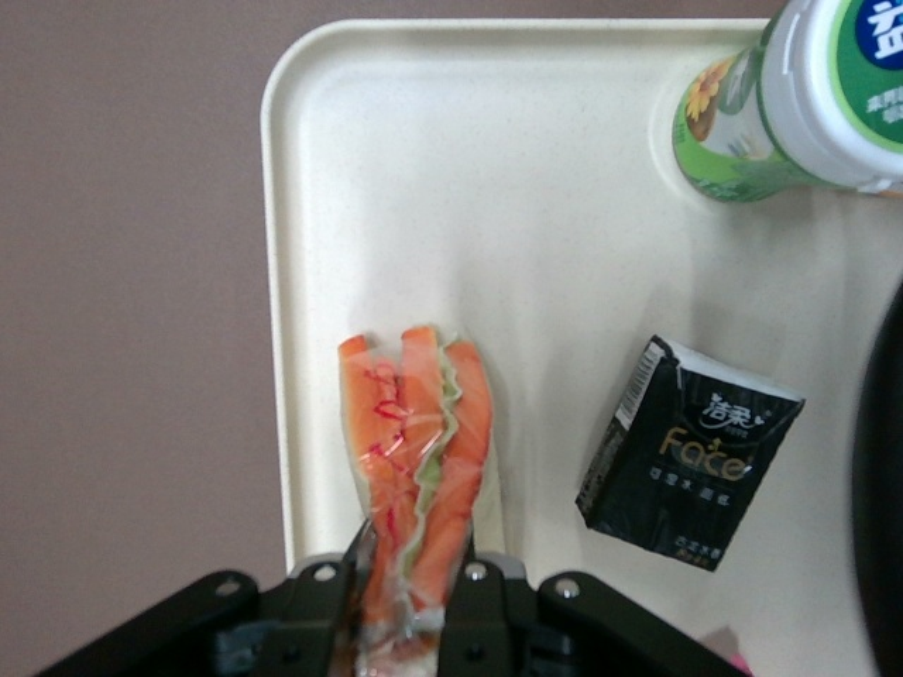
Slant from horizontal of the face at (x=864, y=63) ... 2°
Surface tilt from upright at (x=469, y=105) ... 90°
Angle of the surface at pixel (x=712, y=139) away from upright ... 1°
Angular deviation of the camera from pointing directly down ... 10°
